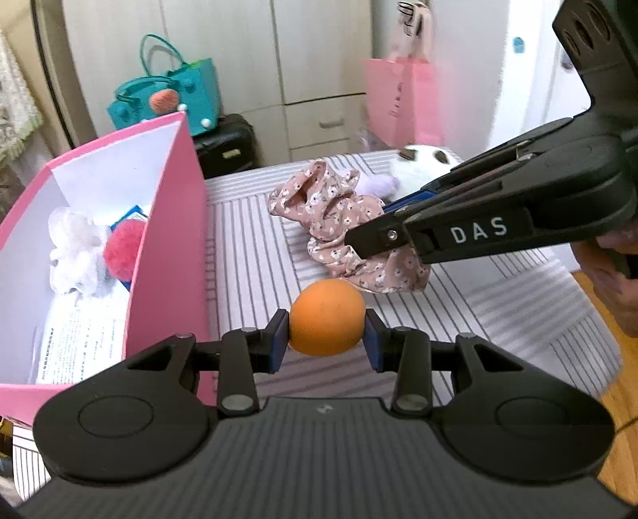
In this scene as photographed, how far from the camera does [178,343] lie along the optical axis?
0.086 meters

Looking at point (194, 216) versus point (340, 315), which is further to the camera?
point (194, 216)

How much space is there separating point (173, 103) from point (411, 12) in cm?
66.4

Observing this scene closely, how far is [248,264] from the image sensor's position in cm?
26.2

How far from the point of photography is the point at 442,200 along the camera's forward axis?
0.095 meters

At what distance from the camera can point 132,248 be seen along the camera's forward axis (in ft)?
0.698

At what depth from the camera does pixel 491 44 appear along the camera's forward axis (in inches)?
15.91

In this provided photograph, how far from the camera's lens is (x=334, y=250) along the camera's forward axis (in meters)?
0.168

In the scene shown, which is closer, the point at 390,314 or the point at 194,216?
the point at 390,314

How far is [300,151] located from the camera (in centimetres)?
112.8

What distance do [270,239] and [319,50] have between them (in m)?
0.887

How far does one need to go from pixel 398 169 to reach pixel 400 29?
25.06 inches

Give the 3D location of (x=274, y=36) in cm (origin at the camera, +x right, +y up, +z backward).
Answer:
(-15.7, 68.6, -78.7)

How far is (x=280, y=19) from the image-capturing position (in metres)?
0.749

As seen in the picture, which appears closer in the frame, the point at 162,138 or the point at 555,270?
the point at 555,270

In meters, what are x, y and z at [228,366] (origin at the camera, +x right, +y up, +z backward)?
(-0.026, -0.033, -0.076)

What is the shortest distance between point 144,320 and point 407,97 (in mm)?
743
